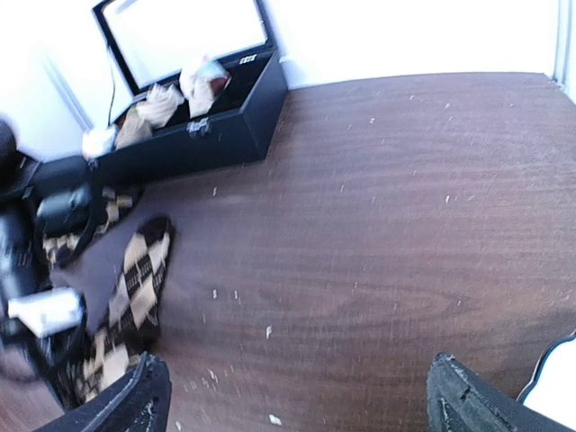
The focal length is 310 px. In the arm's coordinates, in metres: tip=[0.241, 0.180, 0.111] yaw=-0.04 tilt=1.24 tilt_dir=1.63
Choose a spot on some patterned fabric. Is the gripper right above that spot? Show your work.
Patterned fabric: pixel (129, 328)
Spot straight below the gripper: (345, 416)
Gap right in the image ≈ -0.195 m
Gap up in the image ≈ 0.078 m
Image right, in the arm's axes = (cos(yaw), sin(yaw)) = (cos(-0.04), sin(-0.04)) = (0.999, -0.040)
Image up, in the arm's axes = (-sin(yaw), cos(yaw)) = (0.040, 0.999)
Move = gap right × image right + gap up × image up = -0.195 × (0.999, -0.040) + 0.078 × (0.040, 0.999) = (-0.192, 0.086) m
Target = tip + move = (0.241, 0.180) + (-0.192, 0.086) = (0.049, 0.266) m
Length of the move = √((-0.192)² + 0.086²) = 0.210 m
Lined up (within 0.02 m)? 0.210 ≥ 0.02, so no
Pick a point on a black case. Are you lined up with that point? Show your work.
Black case: pixel (230, 135)
Spot straight below the gripper: (345, 416)
Gap right in the image ≈ -0.094 m
Gap up in the image ≈ 0.301 m
Image right, in the arm's axes = (cos(yaw), sin(yaw)) = (cos(-0.04), sin(-0.04)) = (0.999, -0.040)
Image up, in the arm's axes = (-sin(yaw), cos(yaw)) = (0.040, 0.999)
Move = gap right × image right + gap up × image up = -0.094 × (0.999, -0.040) + 0.301 × (0.040, 0.999) = (-0.082, 0.304) m
Target = tip + move = (0.241, 0.180) + (-0.082, 0.304) = (0.159, 0.484) m
Length of the move = √((-0.082)² + 0.304²) = 0.315 m
Lined up (within 0.02 m)? 0.315 ≥ 0.02, so no
